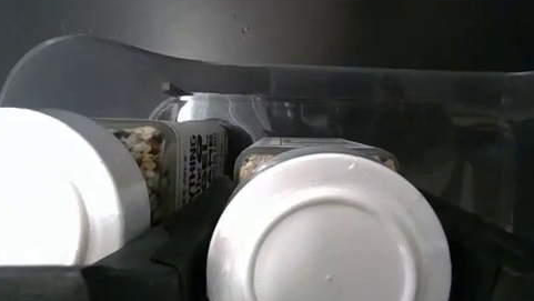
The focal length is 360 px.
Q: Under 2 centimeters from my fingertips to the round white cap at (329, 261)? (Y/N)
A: N.
